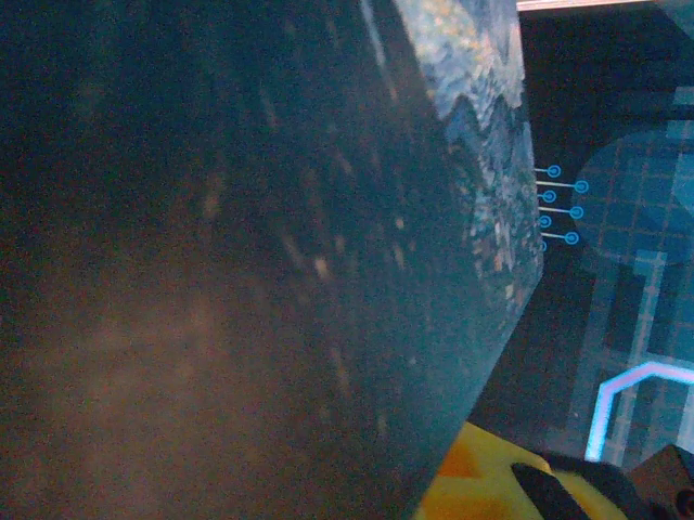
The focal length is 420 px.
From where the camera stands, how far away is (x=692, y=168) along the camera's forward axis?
0.538m

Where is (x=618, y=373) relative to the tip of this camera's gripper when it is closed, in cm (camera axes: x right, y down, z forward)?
(37.1, 12.2, 47.9)

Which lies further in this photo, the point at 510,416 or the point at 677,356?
the point at 510,416

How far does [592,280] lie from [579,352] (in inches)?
4.12

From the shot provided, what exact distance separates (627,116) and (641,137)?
0.034m

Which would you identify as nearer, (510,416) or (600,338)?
(600,338)

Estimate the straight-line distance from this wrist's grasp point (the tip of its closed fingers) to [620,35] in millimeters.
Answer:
697

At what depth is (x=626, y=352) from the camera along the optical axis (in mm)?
569

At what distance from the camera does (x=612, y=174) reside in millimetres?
577

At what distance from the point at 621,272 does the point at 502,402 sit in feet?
0.829

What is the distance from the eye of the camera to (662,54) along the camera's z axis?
0.552 meters

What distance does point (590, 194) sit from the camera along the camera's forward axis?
0.589 metres

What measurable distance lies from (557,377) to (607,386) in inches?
2.46

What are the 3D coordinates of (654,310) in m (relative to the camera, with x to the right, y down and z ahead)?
(0.409, 0.068, 0.555)

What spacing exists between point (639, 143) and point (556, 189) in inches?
4.50

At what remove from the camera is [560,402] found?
1.983 ft

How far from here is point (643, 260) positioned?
56.1 centimetres

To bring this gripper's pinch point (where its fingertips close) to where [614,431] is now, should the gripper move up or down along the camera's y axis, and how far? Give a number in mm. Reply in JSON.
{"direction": "down", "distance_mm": 203}

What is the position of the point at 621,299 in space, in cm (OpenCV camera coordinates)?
(37.6, 5.5, 57.2)

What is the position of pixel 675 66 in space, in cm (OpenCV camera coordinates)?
(42.9, -25.2, 54.6)

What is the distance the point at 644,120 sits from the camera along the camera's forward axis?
560 millimetres

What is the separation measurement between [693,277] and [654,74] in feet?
0.897

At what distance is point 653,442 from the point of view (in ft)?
1.819
